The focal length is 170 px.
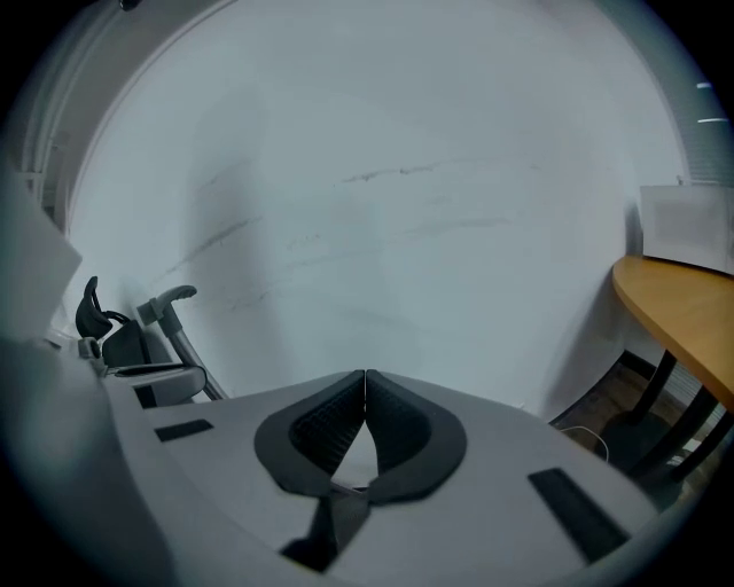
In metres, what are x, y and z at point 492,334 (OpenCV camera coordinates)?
(0.256, 0.092, 0.310)

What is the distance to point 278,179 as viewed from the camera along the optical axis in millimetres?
237

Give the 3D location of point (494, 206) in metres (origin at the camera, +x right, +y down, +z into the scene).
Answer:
(0.221, -0.147, 0.249)

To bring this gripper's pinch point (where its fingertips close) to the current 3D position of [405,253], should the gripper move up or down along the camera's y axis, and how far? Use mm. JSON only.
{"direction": "up", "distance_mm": 111}

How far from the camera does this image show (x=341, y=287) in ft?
0.931

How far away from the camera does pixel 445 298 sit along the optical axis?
0.951ft

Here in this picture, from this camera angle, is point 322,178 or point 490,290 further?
point 490,290

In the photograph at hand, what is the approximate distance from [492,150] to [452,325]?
334 millimetres

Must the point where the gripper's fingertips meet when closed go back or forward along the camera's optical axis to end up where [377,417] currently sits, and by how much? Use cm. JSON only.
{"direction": "back", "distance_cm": 1.9}

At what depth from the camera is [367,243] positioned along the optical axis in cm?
26.6

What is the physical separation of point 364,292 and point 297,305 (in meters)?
0.120

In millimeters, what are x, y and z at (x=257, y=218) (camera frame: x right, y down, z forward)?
(-190, -122, 253)

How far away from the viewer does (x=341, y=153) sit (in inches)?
9.02

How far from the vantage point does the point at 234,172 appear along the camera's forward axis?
229 millimetres

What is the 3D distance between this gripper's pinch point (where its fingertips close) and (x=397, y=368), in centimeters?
25.1

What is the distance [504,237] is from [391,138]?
10.20 inches

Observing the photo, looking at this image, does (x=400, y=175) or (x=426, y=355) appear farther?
(x=426, y=355)

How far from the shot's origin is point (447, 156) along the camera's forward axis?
0.229 meters

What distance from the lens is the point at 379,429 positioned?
0.280 feet

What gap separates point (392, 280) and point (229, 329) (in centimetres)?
35.0

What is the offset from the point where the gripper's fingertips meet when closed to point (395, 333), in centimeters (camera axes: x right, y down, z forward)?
(5.4, 2.5, 19.9)

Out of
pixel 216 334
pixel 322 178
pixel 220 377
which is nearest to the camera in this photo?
pixel 322 178

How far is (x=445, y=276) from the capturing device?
28.0cm

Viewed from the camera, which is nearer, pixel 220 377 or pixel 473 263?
pixel 473 263

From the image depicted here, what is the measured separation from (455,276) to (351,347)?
22.7 centimetres

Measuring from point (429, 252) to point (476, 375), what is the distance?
0.992 ft

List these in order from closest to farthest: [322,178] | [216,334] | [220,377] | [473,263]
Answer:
[322,178] < [473,263] < [216,334] < [220,377]
